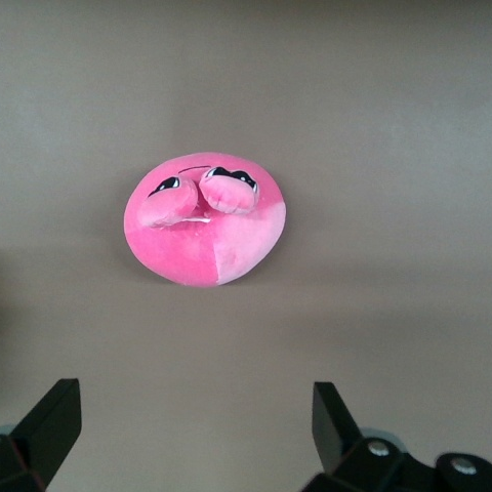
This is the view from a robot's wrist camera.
> Is the toy at (205, 215) higher or lower than the gripper's aim point in the wrist camera, and by what distance? (Unit: millimetres)
64 up
> What's the along-axis gap between the gripper tips and the toy at (205, 215)? (Unit: millimetres) Just the number.
236
